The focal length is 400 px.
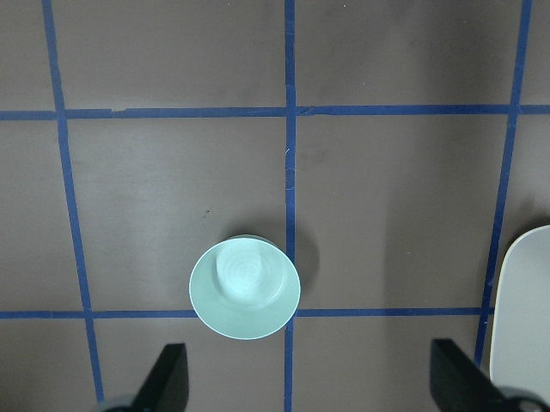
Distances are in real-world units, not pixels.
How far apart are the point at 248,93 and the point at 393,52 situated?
15.2cm

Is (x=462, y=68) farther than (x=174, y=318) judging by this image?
No

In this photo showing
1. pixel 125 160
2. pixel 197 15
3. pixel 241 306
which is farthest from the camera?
pixel 241 306

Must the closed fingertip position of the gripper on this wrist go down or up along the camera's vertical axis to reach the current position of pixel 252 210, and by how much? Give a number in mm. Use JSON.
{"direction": "up", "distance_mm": 52}

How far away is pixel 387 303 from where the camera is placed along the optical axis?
1.569 ft

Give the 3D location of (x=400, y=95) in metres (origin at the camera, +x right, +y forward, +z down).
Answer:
(0.129, 0.416, -0.115)

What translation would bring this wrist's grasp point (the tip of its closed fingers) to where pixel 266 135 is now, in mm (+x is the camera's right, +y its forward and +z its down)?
(-22, 266, -133)

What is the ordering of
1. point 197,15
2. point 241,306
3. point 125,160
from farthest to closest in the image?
point 241,306 > point 125,160 > point 197,15

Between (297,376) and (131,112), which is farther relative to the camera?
(297,376)

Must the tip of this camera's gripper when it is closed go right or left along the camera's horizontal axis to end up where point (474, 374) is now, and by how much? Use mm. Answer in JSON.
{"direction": "right", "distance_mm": 47}

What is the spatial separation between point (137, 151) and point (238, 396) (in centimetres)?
33.0

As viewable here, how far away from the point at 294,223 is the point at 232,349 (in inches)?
7.10

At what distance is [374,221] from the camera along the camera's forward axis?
1.481 ft

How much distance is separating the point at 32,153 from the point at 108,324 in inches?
8.59

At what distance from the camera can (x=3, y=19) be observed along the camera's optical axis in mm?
397

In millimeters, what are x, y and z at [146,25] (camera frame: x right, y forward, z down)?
(-130, 399, -181)

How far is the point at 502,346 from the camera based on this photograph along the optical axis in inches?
19.04

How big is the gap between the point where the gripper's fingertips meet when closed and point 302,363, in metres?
0.368

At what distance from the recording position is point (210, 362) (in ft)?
1.642

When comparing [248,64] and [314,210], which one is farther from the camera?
[314,210]

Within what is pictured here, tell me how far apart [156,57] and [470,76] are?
0.322 m

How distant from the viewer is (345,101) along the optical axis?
417 millimetres

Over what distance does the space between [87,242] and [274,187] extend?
0.737ft

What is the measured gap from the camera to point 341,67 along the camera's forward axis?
0.408 meters

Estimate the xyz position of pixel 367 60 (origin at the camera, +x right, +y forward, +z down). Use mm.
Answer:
(92, 407, -148)

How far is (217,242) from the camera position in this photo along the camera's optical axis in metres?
0.458

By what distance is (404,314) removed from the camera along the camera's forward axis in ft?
1.582
